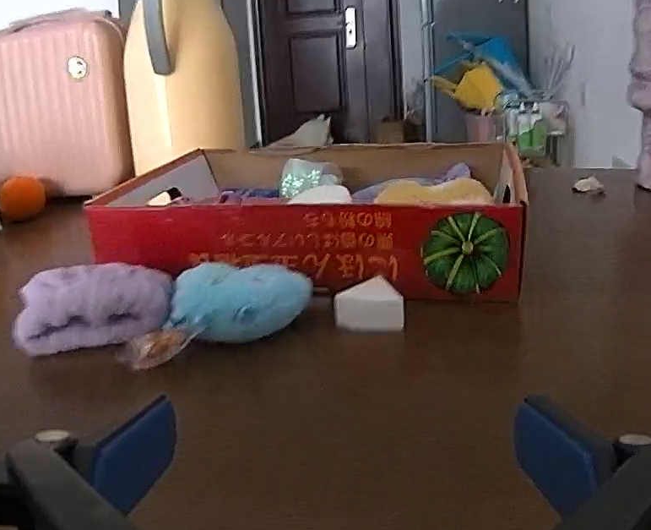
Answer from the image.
Depth comparison of the point at (x=261, y=72) and the point at (x=141, y=72): the farther is the point at (x=261, y=72).
The estimated depth of the point at (x=475, y=14) from the camera is 299 centimetres.
Looking through the camera, the point at (x=600, y=2) is about 163 centimetres away.
